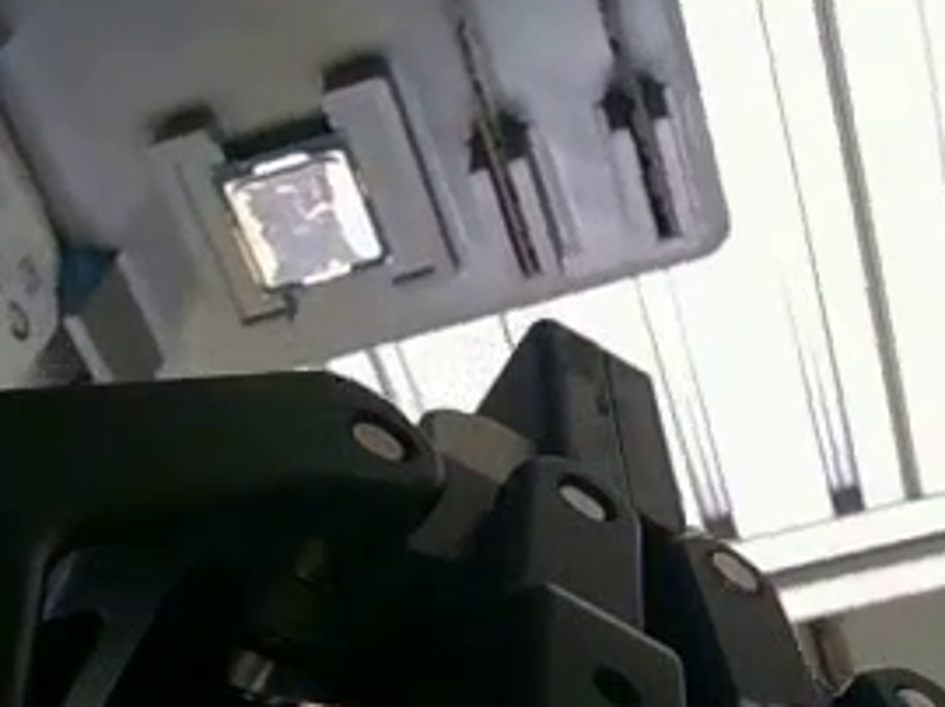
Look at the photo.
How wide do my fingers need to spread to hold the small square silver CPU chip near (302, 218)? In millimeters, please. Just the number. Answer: 34
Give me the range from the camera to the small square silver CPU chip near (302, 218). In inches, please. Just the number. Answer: 13.8
